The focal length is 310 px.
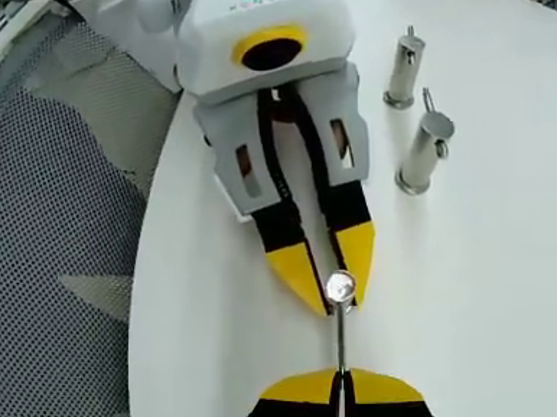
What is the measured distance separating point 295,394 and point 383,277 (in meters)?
0.116

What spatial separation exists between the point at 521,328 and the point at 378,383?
0.471 ft

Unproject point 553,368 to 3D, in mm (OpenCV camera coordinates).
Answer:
(191, 112, 126)

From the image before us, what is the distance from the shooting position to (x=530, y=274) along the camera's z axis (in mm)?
159

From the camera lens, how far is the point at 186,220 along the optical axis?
0.707 ft

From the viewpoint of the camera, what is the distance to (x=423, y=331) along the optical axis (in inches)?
6.28

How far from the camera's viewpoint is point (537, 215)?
17.5 centimetres

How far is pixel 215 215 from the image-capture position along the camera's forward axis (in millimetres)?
213

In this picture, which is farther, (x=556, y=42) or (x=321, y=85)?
(x=556, y=42)

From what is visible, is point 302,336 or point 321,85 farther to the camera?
point 302,336

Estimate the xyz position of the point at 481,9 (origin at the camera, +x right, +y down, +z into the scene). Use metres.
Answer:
(0.276, -0.309, 0.302)

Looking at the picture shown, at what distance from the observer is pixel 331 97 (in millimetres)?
147

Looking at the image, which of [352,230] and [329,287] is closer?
[329,287]

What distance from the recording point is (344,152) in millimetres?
151

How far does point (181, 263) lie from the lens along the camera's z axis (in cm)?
20.3

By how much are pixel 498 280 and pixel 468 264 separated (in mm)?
27

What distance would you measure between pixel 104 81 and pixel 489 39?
42.5 centimetres

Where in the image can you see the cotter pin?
[341,335]
